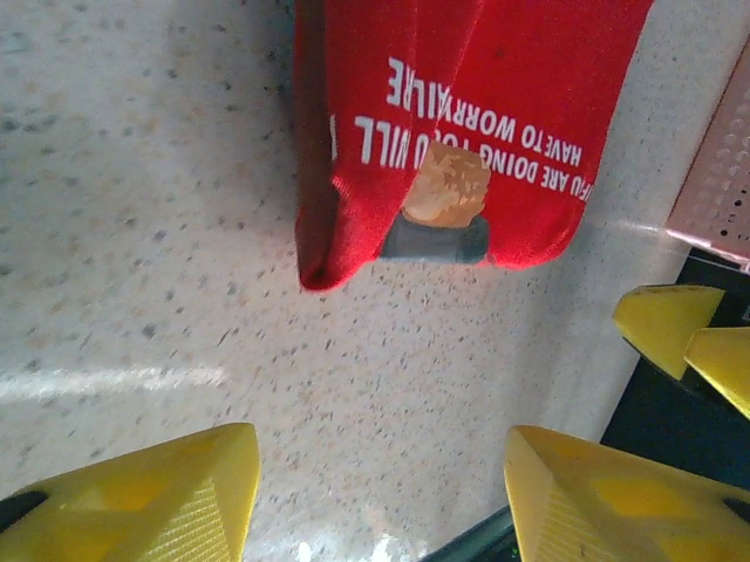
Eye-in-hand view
Please tell me if, in the camera image, the end effector must shift up or down to be aimed at the red cloth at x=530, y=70.
Should be up.
For alignment with the red cloth, would you move the gripper left or right?
From what I can see, right.
Along the approach axis, how far is the red cloth ahead of the jaws (inches)?
5.2 inches more.
